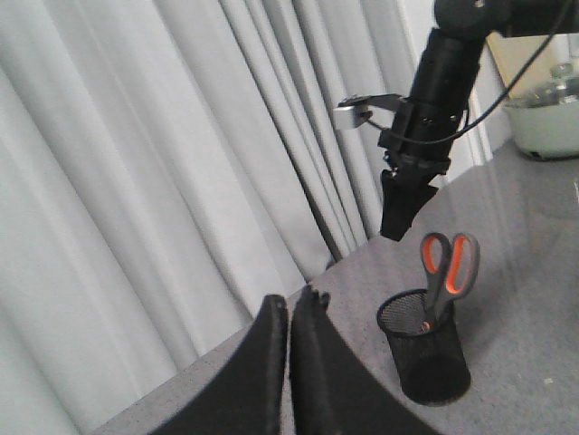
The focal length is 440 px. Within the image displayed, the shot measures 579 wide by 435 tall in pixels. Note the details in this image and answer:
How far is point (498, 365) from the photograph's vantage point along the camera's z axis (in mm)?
527

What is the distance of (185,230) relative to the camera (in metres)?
0.733

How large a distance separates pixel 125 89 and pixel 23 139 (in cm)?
16.5

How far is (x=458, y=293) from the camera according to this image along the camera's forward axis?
0.481 metres

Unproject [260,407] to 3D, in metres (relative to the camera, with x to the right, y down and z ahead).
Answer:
(-0.004, 0.030, 0.066)

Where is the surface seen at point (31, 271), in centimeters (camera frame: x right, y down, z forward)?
(-34.9, 9.7, 60.8)

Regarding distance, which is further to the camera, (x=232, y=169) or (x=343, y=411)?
(x=232, y=169)

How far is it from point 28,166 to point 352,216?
60.8cm

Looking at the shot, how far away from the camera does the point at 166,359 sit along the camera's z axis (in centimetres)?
70.8

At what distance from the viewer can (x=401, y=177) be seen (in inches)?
17.02

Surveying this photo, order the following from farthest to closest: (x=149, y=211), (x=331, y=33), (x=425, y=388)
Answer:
(x=331, y=33) → (x=149, y=211) → (x=425, y=388)

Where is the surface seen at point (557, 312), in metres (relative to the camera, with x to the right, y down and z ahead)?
(0.345, 0.145, 0.581)

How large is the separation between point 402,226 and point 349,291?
0.360 m

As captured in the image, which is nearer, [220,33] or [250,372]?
[250,372]

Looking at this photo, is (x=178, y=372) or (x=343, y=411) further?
(x=178, y=372)

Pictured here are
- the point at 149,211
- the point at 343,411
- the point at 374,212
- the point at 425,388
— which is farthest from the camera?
the point at 374,212

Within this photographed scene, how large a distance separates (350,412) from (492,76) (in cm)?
118.2

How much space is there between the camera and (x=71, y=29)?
62.5 cm

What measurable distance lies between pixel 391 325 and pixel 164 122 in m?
0.454

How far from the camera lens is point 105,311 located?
0.636 m

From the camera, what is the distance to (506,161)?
1142 millimetres

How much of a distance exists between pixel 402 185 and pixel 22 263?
0.507 metres

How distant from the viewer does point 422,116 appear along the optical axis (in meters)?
0.423
